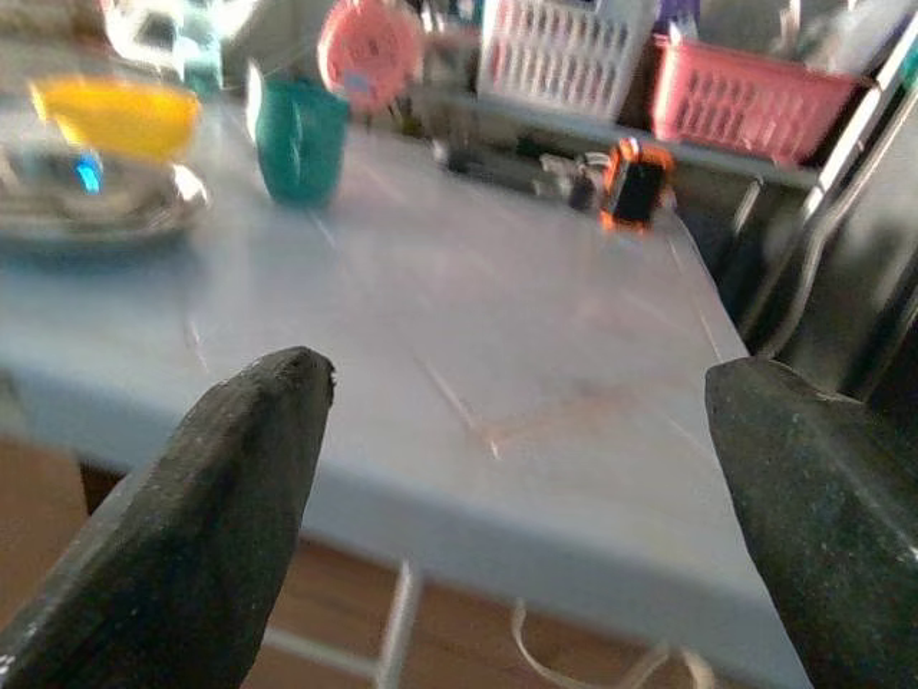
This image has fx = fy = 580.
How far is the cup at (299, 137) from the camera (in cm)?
45.8
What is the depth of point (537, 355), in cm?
34.8
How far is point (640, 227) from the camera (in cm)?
67.2
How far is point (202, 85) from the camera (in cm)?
97.9
